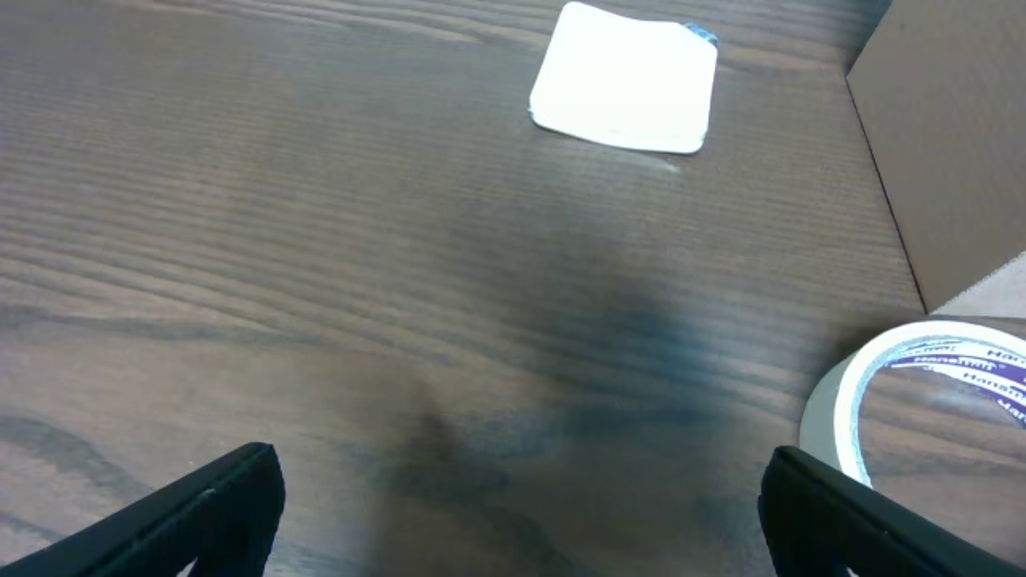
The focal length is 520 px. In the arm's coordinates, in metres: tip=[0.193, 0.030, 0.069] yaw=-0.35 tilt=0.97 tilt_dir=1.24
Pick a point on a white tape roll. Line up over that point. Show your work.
White tape roll: at (967, 351)
Spot straight below the gripper: (516, 521)
Gap right in the image ≈ 0.148 m
Gap up in the image ≈ 0.050 m
Image right, in the arm's axes = (cos(yaw), sin(yaw)) = (cos(-0.35), sin(-0.35)) = (0.939, -0.343)
Image up, in the arm's axes = (-sin(yaw), cos(yaw)) = (0.343, 0.939)
Move = gap right * image right + gap up * image up = 0.148 * (0.939, -0.343) + 0.050 * (0.343, 0.939) = (0.156, -0.004) m
Goal = tip + move = (0.193, 0.030) + (0.156, -0.004) = (0.349, 0.026) m
Length of the move = sqrt(0.156^2 + (-0.004)^2) = 0.156 m
Lined up before the move (within 0.02 m)? 0.156 >= 0.02, so no
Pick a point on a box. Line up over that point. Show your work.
Box: at (938, 71)
Spot straight below the gripper: (516, 521)
Gap right in the image ≈ 0.156 m
Gap up in the image ≈ 0.150 m
Image right, in the arm's axes = (cos(yaw), sin(yaw)) = (cos(-0.35), sin(-0.35)) = (0.939, -0.343)
Image up, in the arm's axes = (-sin(yaw), cos(yaw)) = (0.343, 0.939)
Move = gap right * image right + gap up * image up = 0.156 * (0.939, -0.343) + 0.150 * (0.343, 0.939) = (0.198, 0.087) m
Goal = tip + move = (0.193, 0.030) + (0.198, 0.087) = (0.391, 0.117) m
Length of the move = sqrt(0.198^2 + 0.087^2) = 0.216 m
Lined up before the move (within 0.02 m)? 0.216 >= 0.02, so no
